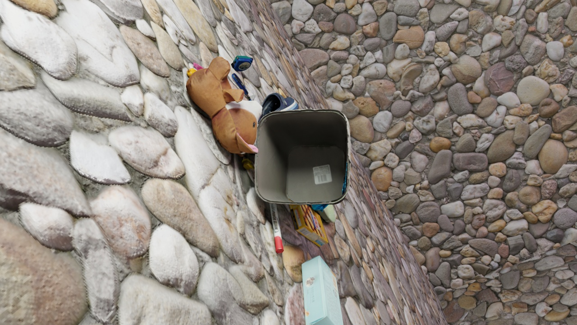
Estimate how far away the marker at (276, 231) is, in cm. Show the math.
Opposite edges: (273, 203), (279, 253)
True span across the line of sight ~ 11.0 cm
Span in the image = sqrt((279 - 273)**2 + (253 - 203)**2) = 50 px
Focal length ~ 410 px
Distance from the camera = focal length * true span / span in the image = 410 * 11.0 / 50 = 90.2 cm
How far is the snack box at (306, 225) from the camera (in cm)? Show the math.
Opposite edges: (304, 205), (319, 246)
True span across the line of sight ~ 11.6 cm
Span in the image = sqrt((319 - 304)**2 + (246 - 205)**2) = 44 px
Distance from the camera = focal length * true span / span in the image = 410 * 11.6 / 44 = 108.1 cm
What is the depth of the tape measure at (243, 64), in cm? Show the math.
Opposite edges: (231, 64), (251, 64)
True span across the line of sight ~ 6.1 cm
Span in the image = 251 - 231 = 20 px
Distance from the camera = focal length * true span / span in the image = 410 * 6.1 / 20 = 125.0 cm
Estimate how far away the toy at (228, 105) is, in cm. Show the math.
Opposite edges: (200, 68), (258, 152)
True span across the line of sight ~ 20.6 cm
Span in the image = sqrt((258 - 200)**2 + (152 - 68)**2) = 102 px
Distance from the camera = focal length * true span / span in the image = 410 * 20.6 / 102 = 82.8 cm
